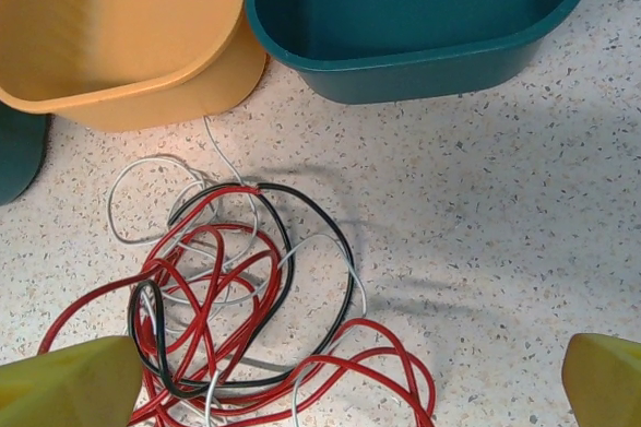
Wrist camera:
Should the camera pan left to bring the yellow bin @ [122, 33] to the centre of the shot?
Yes.
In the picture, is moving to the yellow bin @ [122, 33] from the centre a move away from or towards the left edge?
Towards.
